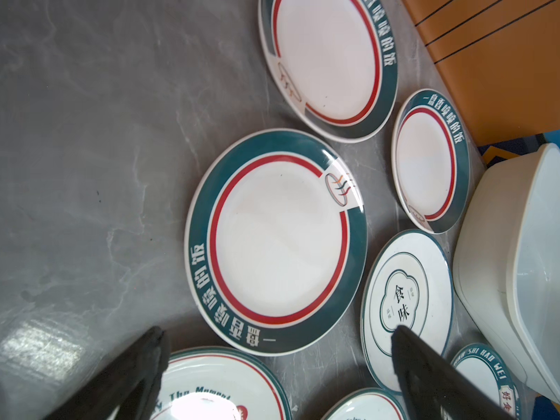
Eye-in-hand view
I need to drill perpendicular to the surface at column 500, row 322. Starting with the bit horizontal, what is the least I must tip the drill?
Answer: approx. 8 degrees
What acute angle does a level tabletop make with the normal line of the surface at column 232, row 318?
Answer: approx. 56 degrees
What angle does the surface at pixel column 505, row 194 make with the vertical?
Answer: approx. 18 degrees
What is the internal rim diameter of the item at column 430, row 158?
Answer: approx. 18.5 cm
